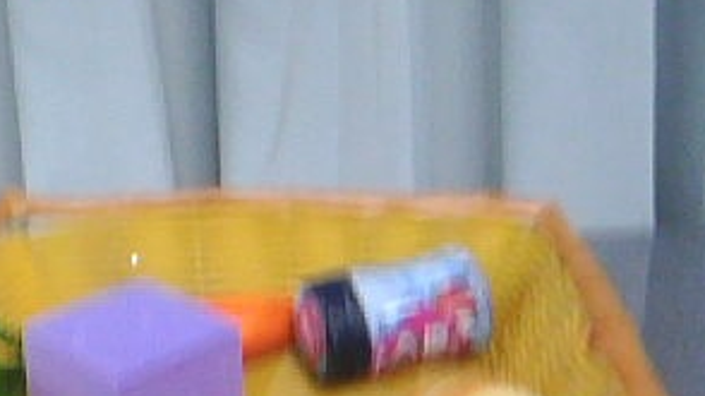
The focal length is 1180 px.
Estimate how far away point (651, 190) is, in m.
0.734
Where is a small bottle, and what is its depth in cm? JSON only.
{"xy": [380, 318], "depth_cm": 50.5}
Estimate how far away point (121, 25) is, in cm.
71.1
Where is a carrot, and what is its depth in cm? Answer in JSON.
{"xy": [262, 313], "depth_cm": 54.3}
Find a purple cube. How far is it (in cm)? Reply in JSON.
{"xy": [135, 370], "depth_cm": 41.0}
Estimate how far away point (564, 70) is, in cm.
71.1
